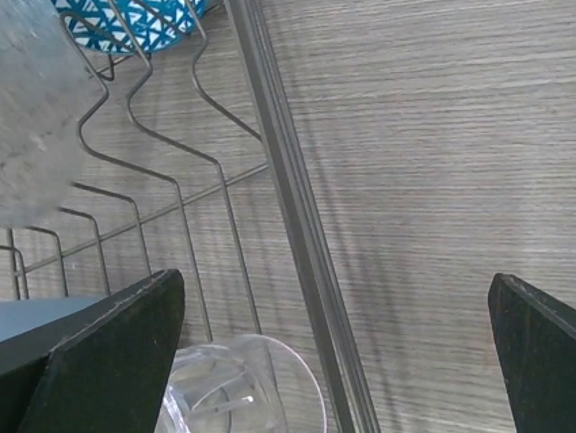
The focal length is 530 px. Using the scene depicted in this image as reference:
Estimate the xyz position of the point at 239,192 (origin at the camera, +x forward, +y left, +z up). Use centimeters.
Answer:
(31.9, 2.8, 1.4)

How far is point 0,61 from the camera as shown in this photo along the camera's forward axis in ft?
0.788

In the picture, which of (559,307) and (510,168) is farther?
(510,168)

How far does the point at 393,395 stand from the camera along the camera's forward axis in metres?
0.260

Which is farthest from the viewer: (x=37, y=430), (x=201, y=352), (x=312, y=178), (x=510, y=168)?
(x=312, y=178)

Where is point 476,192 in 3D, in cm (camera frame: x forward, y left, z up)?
(25.8, -9.4, 1.2)

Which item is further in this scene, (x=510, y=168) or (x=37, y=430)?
(x=510, y=168)

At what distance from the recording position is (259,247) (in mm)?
307

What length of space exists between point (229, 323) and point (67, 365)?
0.217 metres

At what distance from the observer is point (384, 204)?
0.278 meters

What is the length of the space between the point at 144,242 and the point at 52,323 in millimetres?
236

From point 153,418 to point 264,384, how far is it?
0.351 feet

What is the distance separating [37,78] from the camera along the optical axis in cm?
25.2

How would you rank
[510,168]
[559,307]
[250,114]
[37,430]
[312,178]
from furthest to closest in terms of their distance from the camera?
[250,114] → [312,178] → [510,168] → [559,307] → [37,430]

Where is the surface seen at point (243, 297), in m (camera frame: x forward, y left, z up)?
(0.306, 0.025, -0.046)

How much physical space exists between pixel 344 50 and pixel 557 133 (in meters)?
0.127

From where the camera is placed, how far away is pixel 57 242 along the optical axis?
14.75 inches

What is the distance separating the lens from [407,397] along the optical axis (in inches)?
10.09

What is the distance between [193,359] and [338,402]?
0.078 meters

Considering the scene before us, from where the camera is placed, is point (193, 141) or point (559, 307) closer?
point (559, 307)

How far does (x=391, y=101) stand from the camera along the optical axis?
11.26 inches

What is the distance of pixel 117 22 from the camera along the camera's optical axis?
0.323 meters

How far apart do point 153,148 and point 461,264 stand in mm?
209
